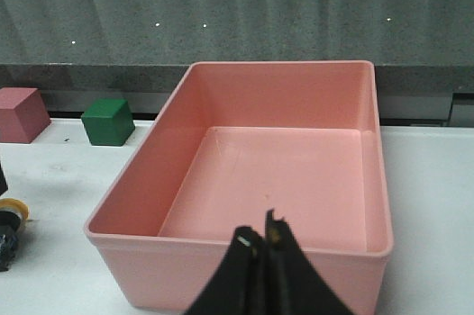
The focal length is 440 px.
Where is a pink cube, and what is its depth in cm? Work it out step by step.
Position in the image: (16, 111)
Edges: (0, 90), (35, 137)
Size in pixels = sqrt((35 - 0)^2 + (137 - 90)^2) = 59 px
True size: about 8.8 cm
Distance = focal length * true size / size in pixels = 440 * 8.8 / 59 = 65.6 cm
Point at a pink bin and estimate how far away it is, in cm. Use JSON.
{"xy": [250, 138], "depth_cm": 61.7}
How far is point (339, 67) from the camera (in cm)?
56.3
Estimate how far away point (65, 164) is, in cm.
60.8
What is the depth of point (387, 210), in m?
0.343
